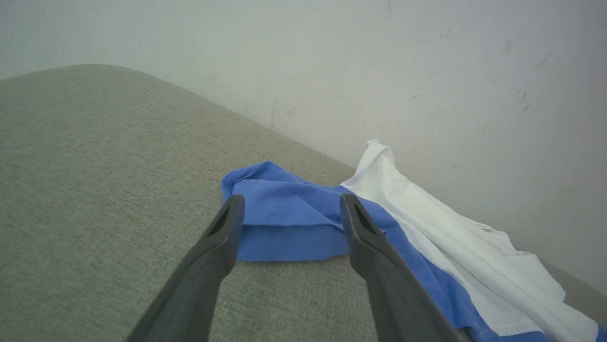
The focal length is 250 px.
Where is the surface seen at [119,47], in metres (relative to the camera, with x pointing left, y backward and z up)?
(0.396, -0.512, 0.266)

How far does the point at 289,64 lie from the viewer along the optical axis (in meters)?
0.466

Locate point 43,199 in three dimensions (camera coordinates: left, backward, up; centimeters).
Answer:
(18.1, -16.4, -2.0)

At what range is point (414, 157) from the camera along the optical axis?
0.513m

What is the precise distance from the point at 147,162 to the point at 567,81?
2.023 ft

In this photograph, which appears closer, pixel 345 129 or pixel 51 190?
pixel 51 190

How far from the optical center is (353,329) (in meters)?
0.177

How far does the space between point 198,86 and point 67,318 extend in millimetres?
489

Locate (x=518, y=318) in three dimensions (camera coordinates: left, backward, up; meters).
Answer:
(-0.200, -0.225, -0.138)

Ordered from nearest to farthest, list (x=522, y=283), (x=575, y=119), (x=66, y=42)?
(x=522, y=283)
(x=575, y=119)
(x=66, y=42)

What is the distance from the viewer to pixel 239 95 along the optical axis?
0.519 metres

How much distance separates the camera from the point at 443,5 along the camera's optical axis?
371 mm

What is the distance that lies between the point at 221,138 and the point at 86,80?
7.63 inches

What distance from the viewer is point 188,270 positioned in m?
0.068

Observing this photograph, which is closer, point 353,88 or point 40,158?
point 40,158

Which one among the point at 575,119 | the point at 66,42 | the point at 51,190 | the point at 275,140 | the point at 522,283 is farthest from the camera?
the point at 66,42

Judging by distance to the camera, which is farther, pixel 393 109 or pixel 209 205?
pixel 393 109

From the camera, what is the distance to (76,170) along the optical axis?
19.1 centimetres

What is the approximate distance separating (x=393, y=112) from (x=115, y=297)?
1.556 ft

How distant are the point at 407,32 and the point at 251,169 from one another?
1.174ft

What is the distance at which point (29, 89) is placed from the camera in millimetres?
253

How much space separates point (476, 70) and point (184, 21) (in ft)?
1.752

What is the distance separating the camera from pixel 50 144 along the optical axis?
7.91 inches
